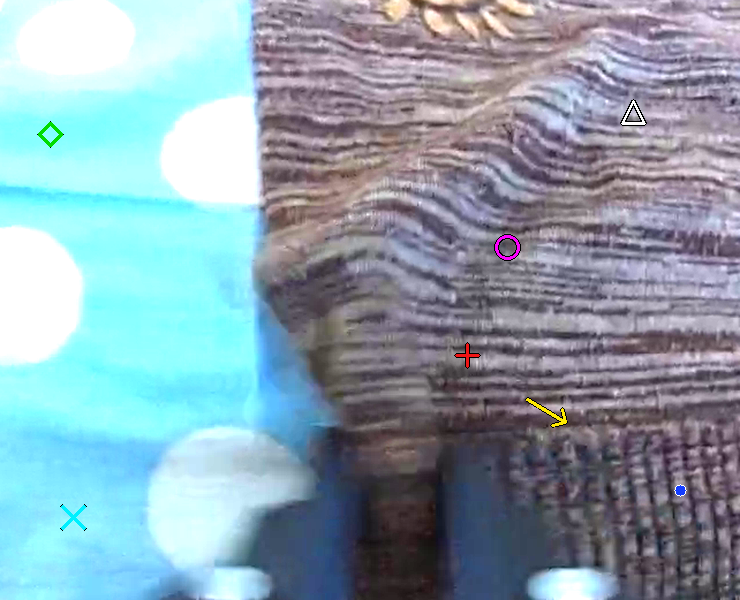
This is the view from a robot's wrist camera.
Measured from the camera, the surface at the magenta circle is 131 mm away.
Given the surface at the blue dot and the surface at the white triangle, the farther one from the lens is the surface at the white triangle.
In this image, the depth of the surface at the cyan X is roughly 108 mm.
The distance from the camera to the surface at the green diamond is 138 mm.
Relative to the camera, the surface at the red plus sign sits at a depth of 122 mm.
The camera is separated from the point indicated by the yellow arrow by 122 mm.
